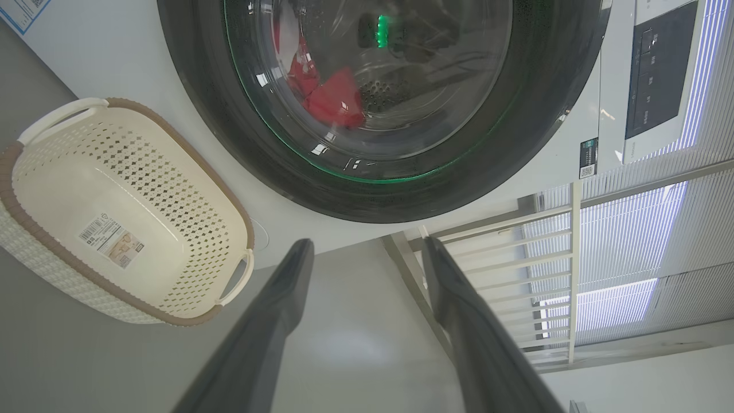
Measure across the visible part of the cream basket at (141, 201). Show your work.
Real span ≈ 24.9 cm
Edge pixels: (58, 287), (193, 148)
Span in pixels = √((193 - 58)² + (287 - 148)²) = 194 px
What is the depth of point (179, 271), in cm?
50.3
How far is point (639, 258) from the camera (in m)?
1.800
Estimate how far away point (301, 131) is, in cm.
41.3
